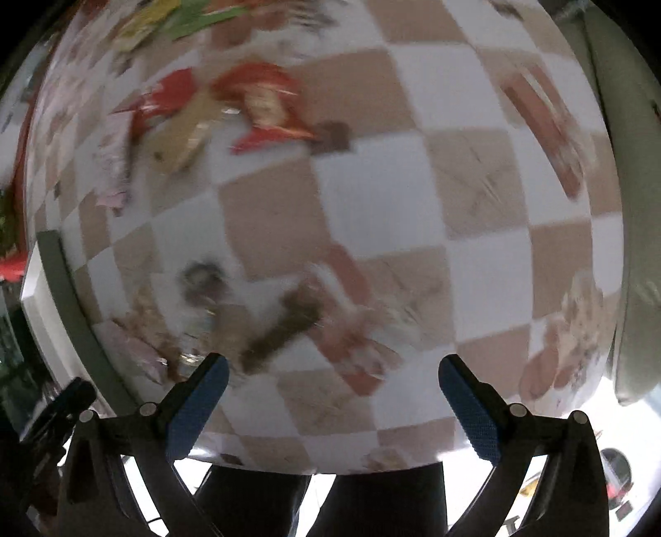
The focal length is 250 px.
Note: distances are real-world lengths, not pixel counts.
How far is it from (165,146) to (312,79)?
0.355 ft

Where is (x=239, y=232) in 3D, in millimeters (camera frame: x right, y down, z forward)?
(-55, -29, 141)

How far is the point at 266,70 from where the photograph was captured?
11.1 centimetres

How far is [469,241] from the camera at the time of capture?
12.9 centimetres

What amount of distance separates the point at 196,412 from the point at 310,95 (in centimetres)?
16.2

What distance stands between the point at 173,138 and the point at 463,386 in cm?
21.2

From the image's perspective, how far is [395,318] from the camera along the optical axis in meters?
0.146

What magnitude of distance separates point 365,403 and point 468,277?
0.356 feet

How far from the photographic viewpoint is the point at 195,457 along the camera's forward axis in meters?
0.215

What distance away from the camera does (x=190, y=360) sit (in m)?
0.171

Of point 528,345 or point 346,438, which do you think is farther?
point 346,438

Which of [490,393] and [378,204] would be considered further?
[378,204]

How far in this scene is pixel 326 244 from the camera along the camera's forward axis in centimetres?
13.8

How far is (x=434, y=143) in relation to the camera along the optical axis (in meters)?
0.117

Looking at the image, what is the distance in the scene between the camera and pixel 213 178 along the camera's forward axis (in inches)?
5.27

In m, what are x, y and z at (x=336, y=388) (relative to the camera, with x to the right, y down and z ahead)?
(0.002, 0.072, 0.162)

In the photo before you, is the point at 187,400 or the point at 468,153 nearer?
the point at 187,400
